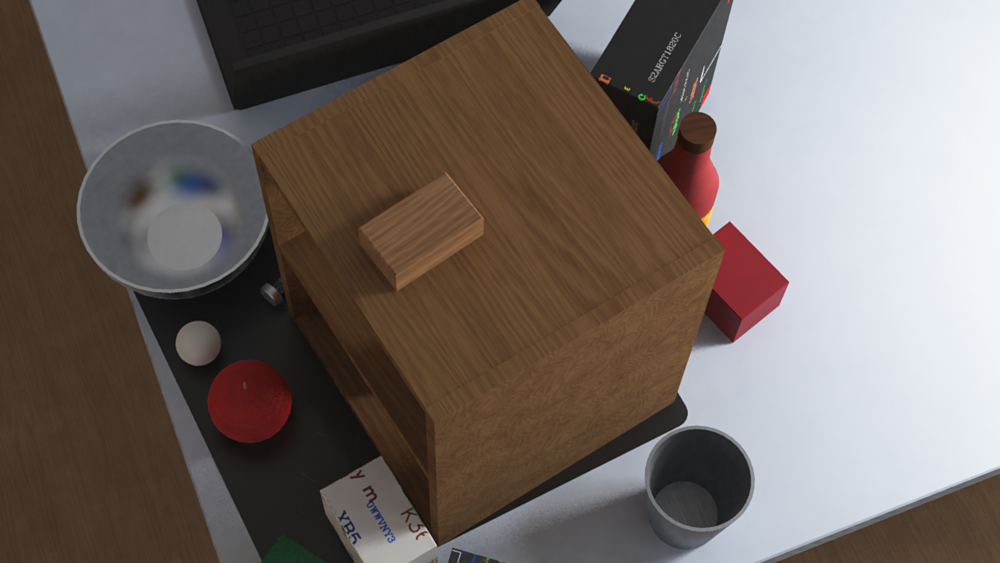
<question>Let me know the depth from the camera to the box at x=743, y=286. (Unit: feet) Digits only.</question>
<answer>5.0</answer>
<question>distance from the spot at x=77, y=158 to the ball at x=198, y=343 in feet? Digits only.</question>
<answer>3.2</answer>
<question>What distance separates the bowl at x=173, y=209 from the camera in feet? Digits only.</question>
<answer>5.3</answer>
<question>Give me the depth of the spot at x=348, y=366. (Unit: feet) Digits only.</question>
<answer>5.1</answer>
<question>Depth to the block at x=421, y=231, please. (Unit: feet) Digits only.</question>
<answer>4.0</answer>
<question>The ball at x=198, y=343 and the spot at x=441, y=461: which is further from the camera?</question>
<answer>ball at x=198, y=343</answer>
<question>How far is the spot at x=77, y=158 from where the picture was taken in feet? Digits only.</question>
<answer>7.9</answer>
